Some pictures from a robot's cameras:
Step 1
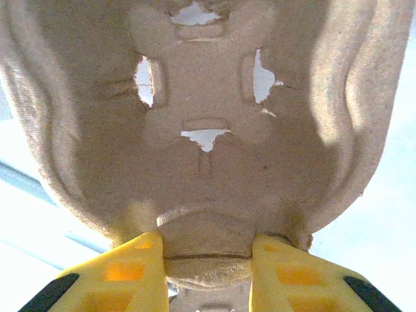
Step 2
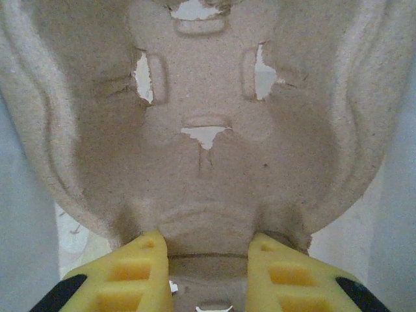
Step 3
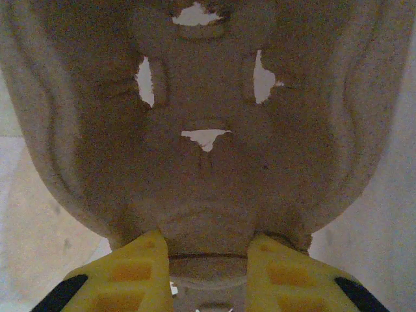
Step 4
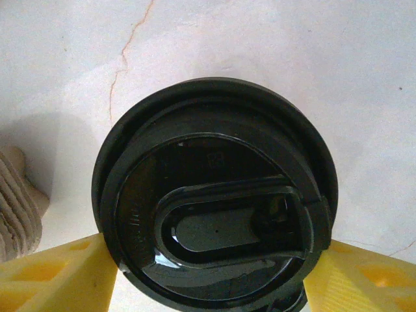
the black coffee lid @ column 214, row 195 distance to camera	0.078 metres
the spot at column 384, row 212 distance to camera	0.205 metres
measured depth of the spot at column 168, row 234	0.084 metres
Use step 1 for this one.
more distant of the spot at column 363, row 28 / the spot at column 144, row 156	the spot at column 144, row 156
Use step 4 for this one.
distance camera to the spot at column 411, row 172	0.196 metres
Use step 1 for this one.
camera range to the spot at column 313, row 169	0.083 metres
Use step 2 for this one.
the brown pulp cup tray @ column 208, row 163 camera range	0.093 metres
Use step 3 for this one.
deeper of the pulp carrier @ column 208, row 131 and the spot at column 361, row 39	the pulp carrier @ column 208, row 131
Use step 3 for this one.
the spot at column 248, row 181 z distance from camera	0.090 metres
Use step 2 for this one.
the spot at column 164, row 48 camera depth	0.089 metres
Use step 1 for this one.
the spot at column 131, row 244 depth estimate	0.081 metres
